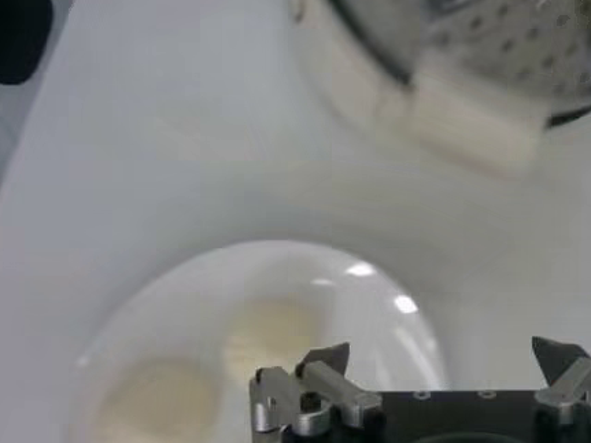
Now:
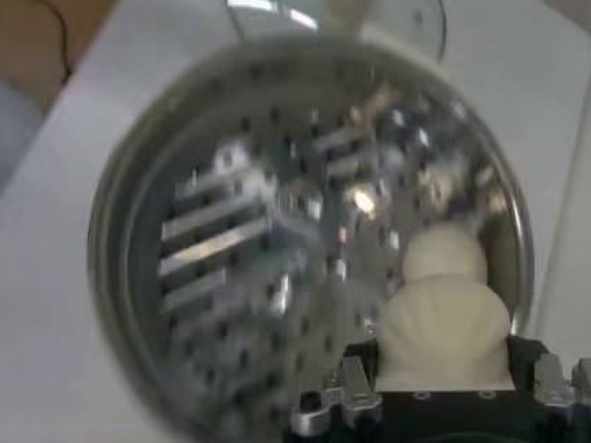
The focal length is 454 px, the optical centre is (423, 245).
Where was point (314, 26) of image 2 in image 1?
out of view
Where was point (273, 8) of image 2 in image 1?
out of view
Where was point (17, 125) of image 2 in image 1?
out of view
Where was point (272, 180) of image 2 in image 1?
out of view
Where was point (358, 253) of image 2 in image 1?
out of view
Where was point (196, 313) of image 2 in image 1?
out of view
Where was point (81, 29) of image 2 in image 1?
out of view
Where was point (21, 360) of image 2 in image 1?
[164, 74]
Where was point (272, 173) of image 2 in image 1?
out of view
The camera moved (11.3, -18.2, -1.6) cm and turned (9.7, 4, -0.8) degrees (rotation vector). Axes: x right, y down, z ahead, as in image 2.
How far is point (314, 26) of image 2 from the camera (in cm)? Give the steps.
Match in image 1: out of view, so can't triangulate
Estimated depth ≈ 55.2 cm
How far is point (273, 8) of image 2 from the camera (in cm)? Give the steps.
Match in image 1: out of view, so can't triangulate
Estimated depth ≈ 53.3 cm
